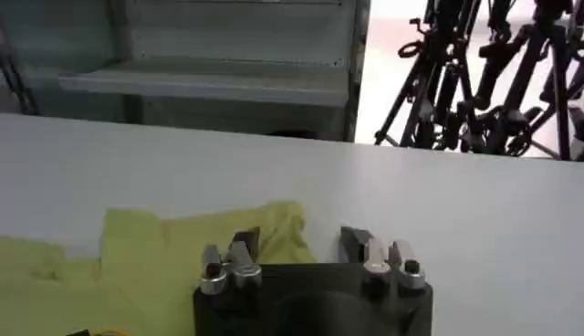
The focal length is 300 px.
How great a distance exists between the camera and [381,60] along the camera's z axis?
3.607 ft

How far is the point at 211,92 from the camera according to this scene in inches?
34.24

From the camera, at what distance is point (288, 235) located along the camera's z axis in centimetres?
22.1

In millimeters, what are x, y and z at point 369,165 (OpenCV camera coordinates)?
(80, -9, 329)

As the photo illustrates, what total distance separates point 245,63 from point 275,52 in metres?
0.121

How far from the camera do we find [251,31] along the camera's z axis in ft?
3.660

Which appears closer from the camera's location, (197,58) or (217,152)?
(217,152)

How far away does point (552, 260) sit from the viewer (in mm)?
213

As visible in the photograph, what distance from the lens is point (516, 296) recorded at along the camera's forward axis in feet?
0.608

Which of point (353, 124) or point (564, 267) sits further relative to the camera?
point (353, 124)

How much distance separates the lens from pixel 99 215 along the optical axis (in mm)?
247

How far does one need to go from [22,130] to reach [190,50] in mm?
896

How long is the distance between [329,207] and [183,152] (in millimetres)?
189

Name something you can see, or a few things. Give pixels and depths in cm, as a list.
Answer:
- fabric (183, 246): 21.6 cm

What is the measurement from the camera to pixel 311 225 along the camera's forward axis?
0.791 ft

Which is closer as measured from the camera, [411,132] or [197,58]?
[411,132]

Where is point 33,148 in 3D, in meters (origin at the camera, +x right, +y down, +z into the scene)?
(-0.310, -0.030, 0.352)

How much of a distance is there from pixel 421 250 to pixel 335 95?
653mm
